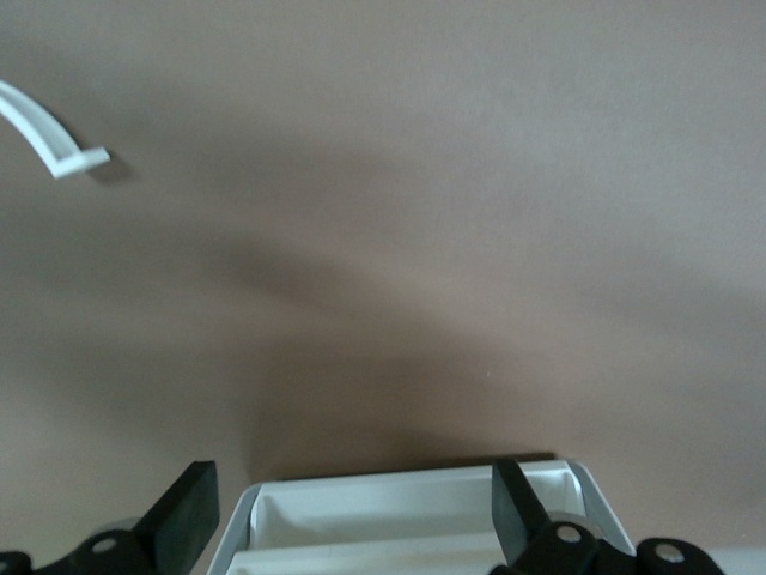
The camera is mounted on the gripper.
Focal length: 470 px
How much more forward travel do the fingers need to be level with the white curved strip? 5.1 inches
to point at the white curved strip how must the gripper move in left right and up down 8.0 inches left, 6.0 inches up
